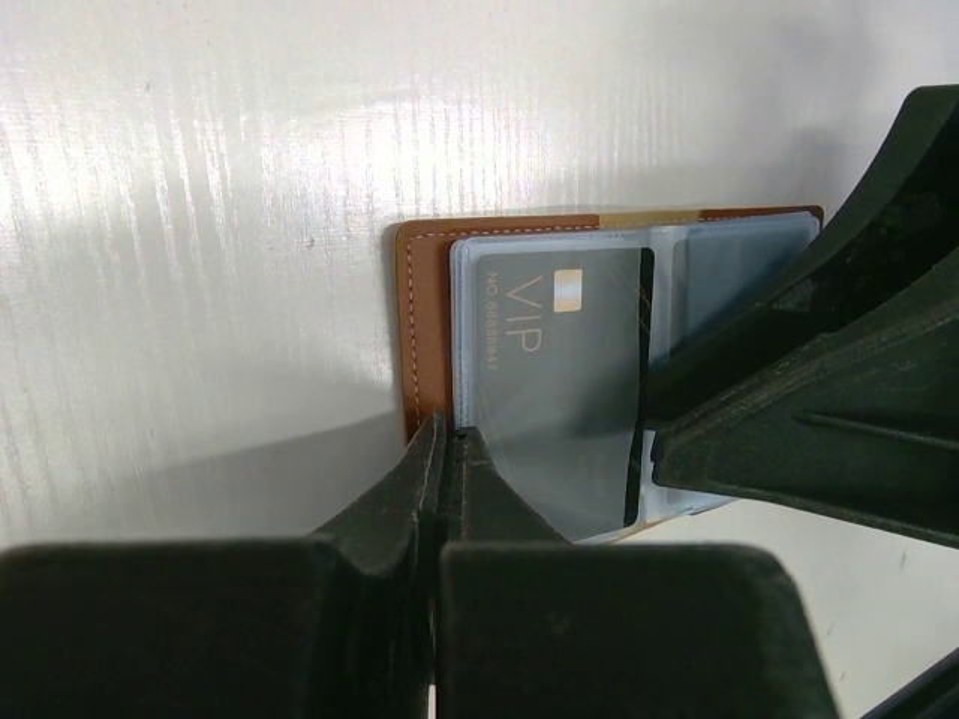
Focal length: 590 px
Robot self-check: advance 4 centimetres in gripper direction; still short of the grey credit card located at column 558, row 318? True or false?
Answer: false
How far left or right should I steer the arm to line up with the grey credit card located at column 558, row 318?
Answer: right: 2.6 centimetres
